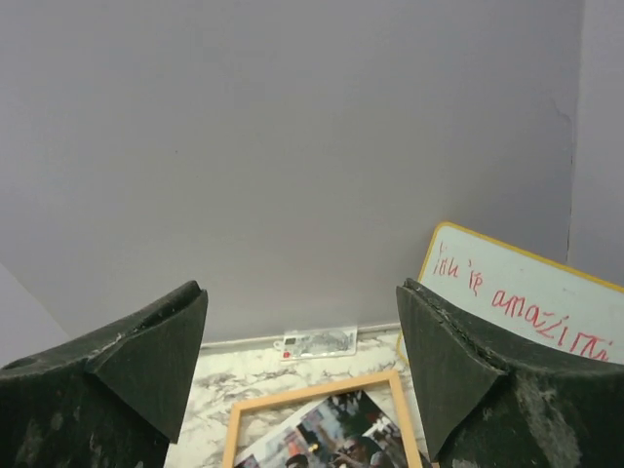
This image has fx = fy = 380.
Q: the spot at pixel (269, 201) vs the wood-edged whiteboard at pixel (526, 301), which is further away
Tell me briefly.
A: The spot at pixel (269, 201).
Q: How far away does the spot at pixel (230, 347) sit from the point where this was shot? Tell me briefly.
A: Roughly 93.5 centimetres from the viewpoint.
Q: distance from the spot at pixel (283, 246) to the wood-edged whiteboard at pixel (526, 301)? Tell me briefly.
A: Straight line: 44.0 centimetres.
Q: does the spot at pixel (176, 317) exceed 7 centimetres in distance from the camera
True or false?
A: True.
Q: Which is farther out, the spot at pixel (492, 376) or the spot at pixel (283, 246)? Tell me briefly.
A: That's the spot at pixel (283, 246).
Q: What's farther from the viewpoint: the spot at pixel (462, 29) or the spot at pixel (309, 335)? Tell me briefly.
A: The spot at pixel (309, 335) is the farther one.
